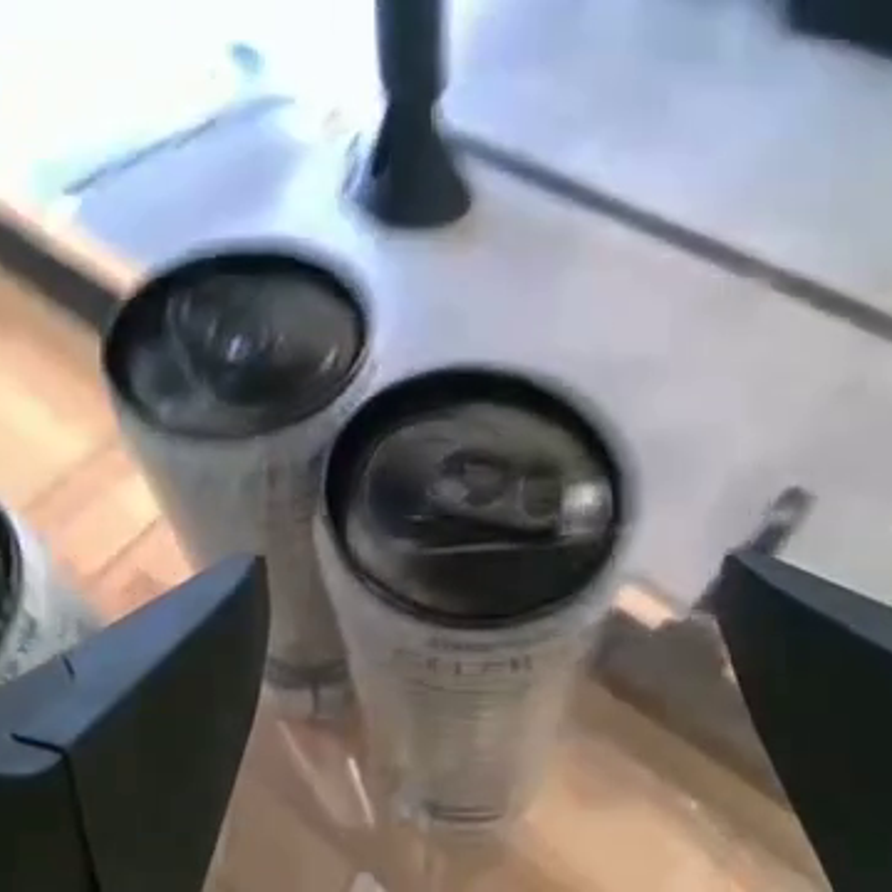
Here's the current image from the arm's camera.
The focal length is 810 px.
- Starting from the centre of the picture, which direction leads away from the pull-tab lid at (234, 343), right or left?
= right
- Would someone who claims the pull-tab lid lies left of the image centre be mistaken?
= no
